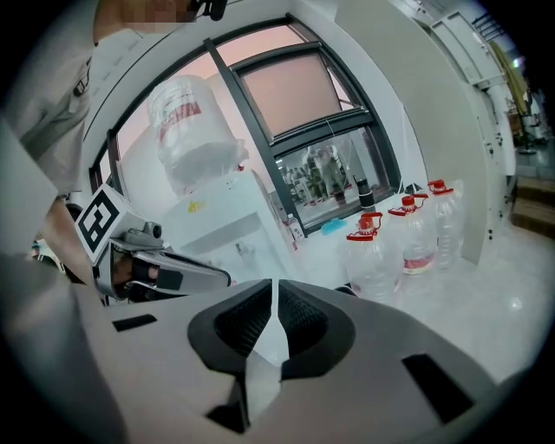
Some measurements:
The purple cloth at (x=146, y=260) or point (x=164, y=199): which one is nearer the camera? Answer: I don't see the purple cloth anywhere in the frame.
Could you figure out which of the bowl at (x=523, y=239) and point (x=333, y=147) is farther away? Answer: I don't see the bowl anywhere in the frame.
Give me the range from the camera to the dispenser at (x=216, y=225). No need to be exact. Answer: 287 millimeters
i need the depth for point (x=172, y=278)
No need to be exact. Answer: 96 millimeters
